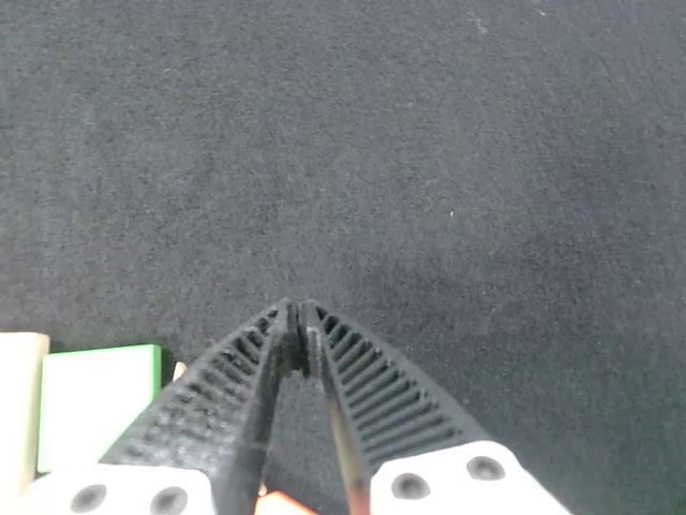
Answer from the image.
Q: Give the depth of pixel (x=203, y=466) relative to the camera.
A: 3.1 in
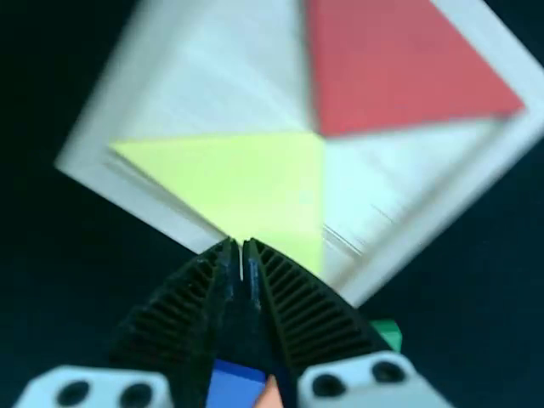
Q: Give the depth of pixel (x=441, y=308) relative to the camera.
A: 7.0 in
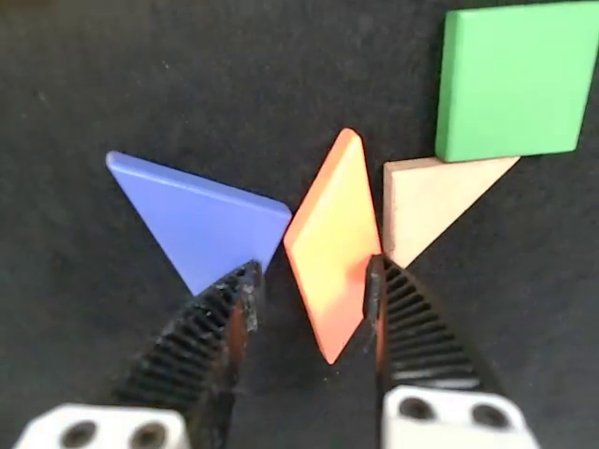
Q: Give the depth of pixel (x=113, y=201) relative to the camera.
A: 4.4 in
